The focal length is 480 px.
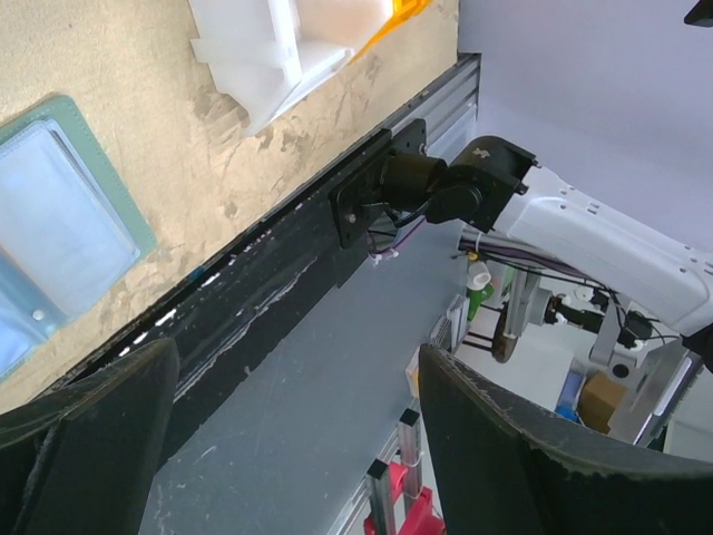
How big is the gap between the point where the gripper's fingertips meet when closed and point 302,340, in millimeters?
347

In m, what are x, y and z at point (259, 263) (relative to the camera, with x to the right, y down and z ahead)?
(-0.083, -0.003, 0.401)

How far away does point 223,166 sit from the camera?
0.34 meters

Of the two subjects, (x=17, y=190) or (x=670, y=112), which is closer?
(x=17, y=190)

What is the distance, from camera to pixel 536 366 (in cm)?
274.0

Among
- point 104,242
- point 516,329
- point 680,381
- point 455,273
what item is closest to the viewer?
point 104,242

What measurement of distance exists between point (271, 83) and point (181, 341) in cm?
19.4

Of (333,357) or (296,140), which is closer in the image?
(296,140)

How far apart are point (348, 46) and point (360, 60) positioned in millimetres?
108

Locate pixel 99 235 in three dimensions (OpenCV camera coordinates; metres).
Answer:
(-0.147, -0.018, 0.262)

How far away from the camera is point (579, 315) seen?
1405 mm

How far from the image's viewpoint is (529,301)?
1.44m

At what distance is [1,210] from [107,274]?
66 mm

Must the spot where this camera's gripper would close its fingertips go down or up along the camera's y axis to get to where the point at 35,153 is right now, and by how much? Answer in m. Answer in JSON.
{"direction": "up", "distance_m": 0.082}

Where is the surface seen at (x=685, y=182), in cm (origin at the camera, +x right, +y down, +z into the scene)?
(43.0, -11.2, 65.7)

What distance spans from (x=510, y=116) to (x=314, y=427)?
527 millimetres

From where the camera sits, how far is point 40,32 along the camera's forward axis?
0.22 metres

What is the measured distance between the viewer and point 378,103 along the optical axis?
51.1 cm

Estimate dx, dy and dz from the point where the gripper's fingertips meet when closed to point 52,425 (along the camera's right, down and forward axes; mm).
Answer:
(-32, 1, -71)

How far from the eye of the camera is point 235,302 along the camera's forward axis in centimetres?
38.8

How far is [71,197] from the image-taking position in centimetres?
24.4

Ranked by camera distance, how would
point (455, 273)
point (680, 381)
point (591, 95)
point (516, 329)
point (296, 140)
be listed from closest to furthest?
point (296, 140) < point (680, 381) < point (591, 95) < point (455, 273) < point (516, 329)

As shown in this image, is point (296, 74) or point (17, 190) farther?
point (296, 74)

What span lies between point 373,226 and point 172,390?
430 mm

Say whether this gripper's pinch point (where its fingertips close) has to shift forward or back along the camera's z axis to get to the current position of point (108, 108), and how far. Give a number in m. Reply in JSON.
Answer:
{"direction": "forward", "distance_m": 0.109}

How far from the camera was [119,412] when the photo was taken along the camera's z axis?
0.324 feet

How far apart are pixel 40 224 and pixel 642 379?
2.723 feet
